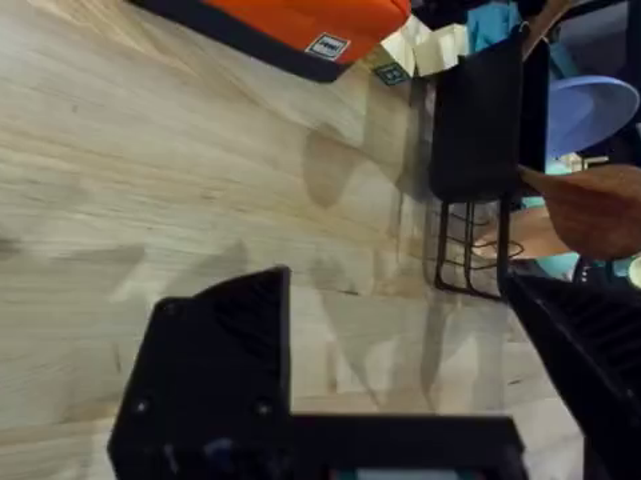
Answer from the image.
At which pixel can you see the bare table, and how far away, in centimeters? (Use "unknown" if it's out of view.)
Answer:
x=67, y=200, 27 centimeters
